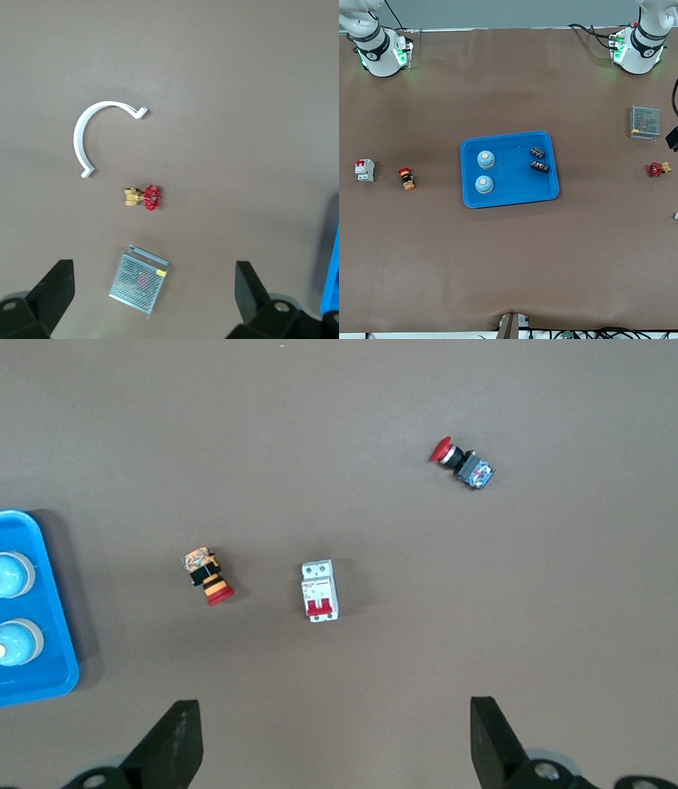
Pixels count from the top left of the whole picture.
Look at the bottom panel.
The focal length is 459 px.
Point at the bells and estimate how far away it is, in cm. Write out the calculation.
Location: (8, 572)
Edges: (10, 553), (10, 597)
Apparent size = 597 - 553 = 44 px
Physical size ≈ 6.0 cm
Distance = focal length × physical size / apparent size = 459 × 6.0 / 44 = 62.6 cm
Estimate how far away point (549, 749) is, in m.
0.667
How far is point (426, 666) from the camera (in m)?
0.651
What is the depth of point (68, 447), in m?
0.612
